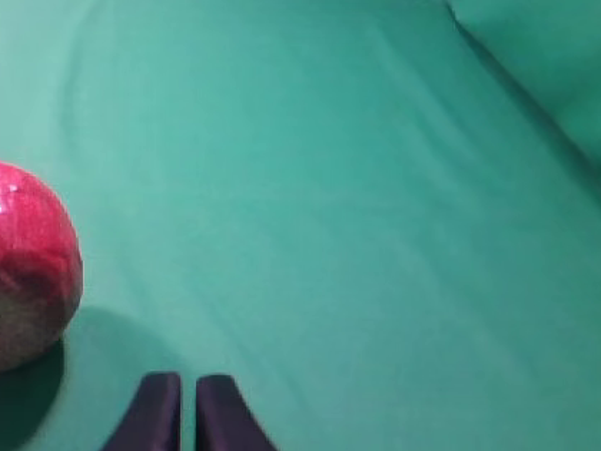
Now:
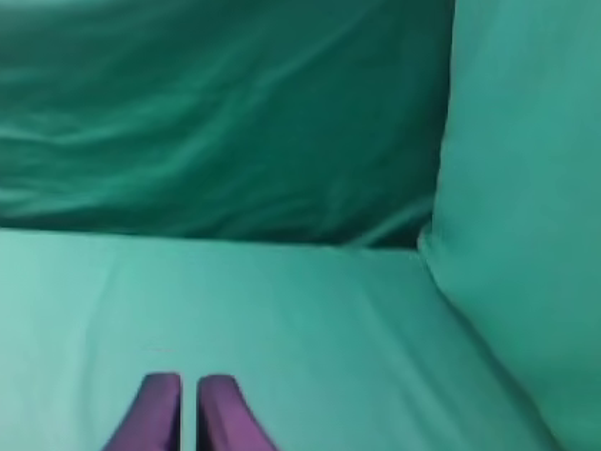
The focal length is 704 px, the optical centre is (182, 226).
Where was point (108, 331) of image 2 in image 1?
[93, 50]
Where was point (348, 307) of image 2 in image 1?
[359, 39]
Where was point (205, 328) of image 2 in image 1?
[201, 52]
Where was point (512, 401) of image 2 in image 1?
[530, 125]
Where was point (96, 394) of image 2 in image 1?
[79, 104]
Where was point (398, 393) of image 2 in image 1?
[408, 114]
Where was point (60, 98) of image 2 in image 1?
out of view
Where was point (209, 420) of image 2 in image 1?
on the gripper
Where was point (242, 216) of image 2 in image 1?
out of view
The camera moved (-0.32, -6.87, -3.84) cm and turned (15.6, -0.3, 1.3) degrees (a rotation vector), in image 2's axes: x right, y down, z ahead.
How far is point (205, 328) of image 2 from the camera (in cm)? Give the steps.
Same point in image 1: (201, 52)
Lens distortion: small
Without the rotation = (201, 52) rotated by (-15.6, 0.3, -1.3) degrees = (202, 247)
Disparity in y = 247 − 328 = -81 px
Pixels from centre = 247 − 226 = 21 px
Depth = (focal length × move down − pixels from centre × move ahead) ÷ disparity = (704 × (-6.87) − 21 × (-3.84)) ÷ (-81) = (-4836.48 − (-80.64)) ÷ (-81) = -4755.84 ÷ (-81) = 58.7 cm
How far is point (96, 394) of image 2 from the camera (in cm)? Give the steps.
Same point in image 1: (79, 104)
Lens distortion: small
Without the rotation = (79, 104) rotated by (-15.6, 0.3, -1.3) degrees = (83, 299)
Disparity in y = 299 − 394 = -95 px
Pixels from centre = 299 − 226 = 73 px
Depth = (focal length × move down − pixels from centre × move ahead) ÷ disparity = (704 × (-6.87) − 73 × (-3.84)) ÷ (-95) = (-4836.48 − (-280.32)) ÷ (-95) = -4556.16 ÷ (-95) = 48.0 cm
